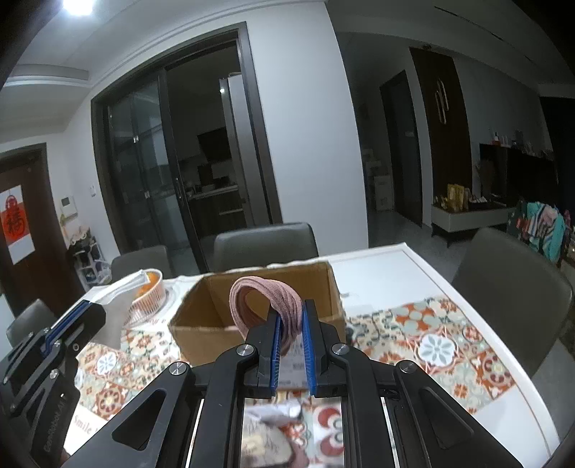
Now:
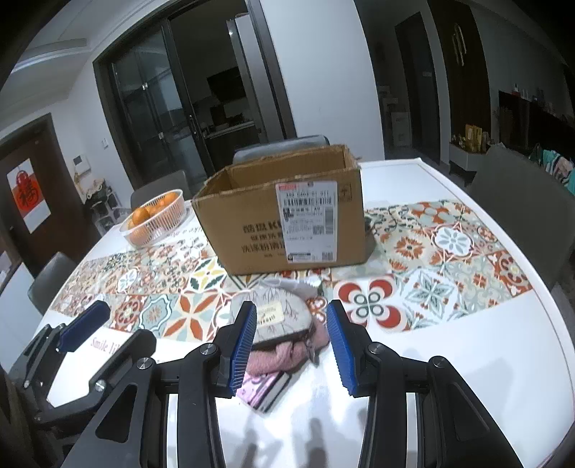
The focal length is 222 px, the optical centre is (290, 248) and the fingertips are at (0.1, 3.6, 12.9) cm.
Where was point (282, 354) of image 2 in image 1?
out of view
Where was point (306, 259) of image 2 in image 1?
[286, 385]
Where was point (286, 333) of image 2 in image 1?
[267, 464]
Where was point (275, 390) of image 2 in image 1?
out of view
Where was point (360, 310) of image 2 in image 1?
[339, 435]
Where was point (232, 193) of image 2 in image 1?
[209, 331]
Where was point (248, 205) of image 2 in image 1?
[226, 341]
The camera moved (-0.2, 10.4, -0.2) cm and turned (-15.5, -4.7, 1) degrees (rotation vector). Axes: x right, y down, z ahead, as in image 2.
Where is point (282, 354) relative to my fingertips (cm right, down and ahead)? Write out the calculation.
In image 1: out of view, so can't triangulate
Depth ≈ 20.7 cm
Right of the camera ≈ -0.8 cm
Down from the camera ≈ 10.8 cm
Offset = (right, down, depth) - fingertips = (-0.8, 10.8, 20.7) - (0.1, 3.6, 12.9) = (-0.9, 7.2, 7.8) cm
Between the fingers? no
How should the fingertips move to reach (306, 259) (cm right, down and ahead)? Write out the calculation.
In image 1: (286, 385)
Lens distortion: too large to triangulate
Depth ≈ 33.4 cm
Right of the camera = (x - centre x) · depth / focal length = (306 - 290) · 33.4 / 222 = 2.4 cm
Down from the camera = (y - centre y) · depth / focal length = (259 - 248) · 33.4 / 222 = 1.7 cm
Offset = (right, down, depth) - fingertips = (2.4, 1.7, 33.4) - (0.1, 3.6, 12.9) = (2.3, -1.9, 20.5) cm
Between the fingers? no
